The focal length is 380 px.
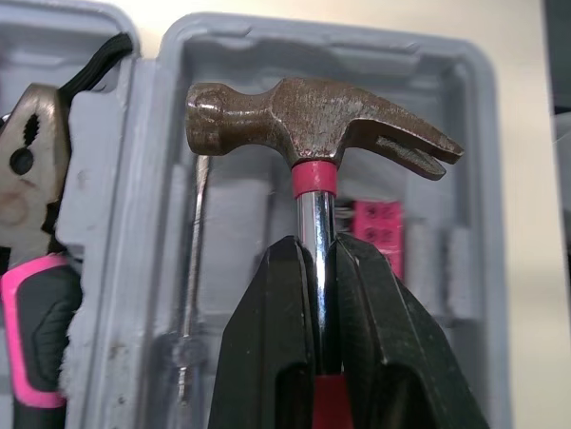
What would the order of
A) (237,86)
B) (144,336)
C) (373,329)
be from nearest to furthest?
(373,329)
(144,336)
(237,86)

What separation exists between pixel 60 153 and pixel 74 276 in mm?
40

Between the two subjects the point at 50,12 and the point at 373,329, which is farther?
the point at 50,12

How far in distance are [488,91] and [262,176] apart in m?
0.084

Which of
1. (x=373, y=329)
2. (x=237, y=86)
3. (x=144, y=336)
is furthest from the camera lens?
(x=237, y=86)

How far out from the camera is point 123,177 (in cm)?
11.7

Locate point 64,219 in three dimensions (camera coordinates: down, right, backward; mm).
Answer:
(2, -69, -116)

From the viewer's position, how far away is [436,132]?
0.330ft

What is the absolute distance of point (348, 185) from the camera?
123 millimetres

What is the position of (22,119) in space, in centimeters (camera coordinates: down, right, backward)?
(-3.1, -8.5, -11.9)

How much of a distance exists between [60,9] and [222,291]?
0.110 m

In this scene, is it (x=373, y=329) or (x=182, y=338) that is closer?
(x=373, y=329)

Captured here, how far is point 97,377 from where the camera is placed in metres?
0.105

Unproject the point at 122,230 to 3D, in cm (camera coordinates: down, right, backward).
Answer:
(0.5, -5.0, -11.3)

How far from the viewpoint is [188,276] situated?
118 millimetres

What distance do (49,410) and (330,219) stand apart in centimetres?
9.7

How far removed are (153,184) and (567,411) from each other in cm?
16.5

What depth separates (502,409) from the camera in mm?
110

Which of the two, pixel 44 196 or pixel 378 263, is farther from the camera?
pixel 44 196

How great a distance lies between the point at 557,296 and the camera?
5.56 inches

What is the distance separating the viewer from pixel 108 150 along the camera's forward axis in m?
0.118

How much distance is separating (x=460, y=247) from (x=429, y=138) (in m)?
0.043

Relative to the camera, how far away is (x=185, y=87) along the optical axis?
127 millimetres
